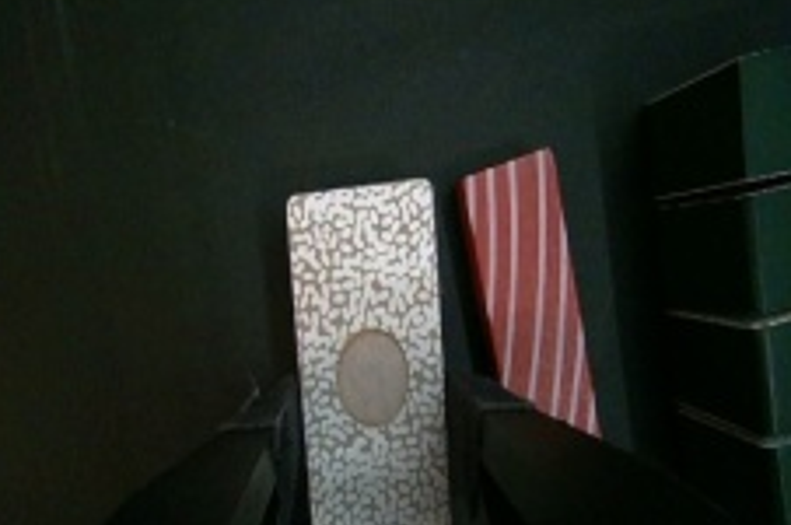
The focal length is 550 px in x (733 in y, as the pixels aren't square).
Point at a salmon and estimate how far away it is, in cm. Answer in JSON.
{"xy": [551, 295], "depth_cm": 14.6}
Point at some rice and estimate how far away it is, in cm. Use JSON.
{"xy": [376, 365], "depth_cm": 13.6}
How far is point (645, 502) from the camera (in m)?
0.080
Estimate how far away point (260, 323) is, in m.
0.154
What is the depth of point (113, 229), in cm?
15.2
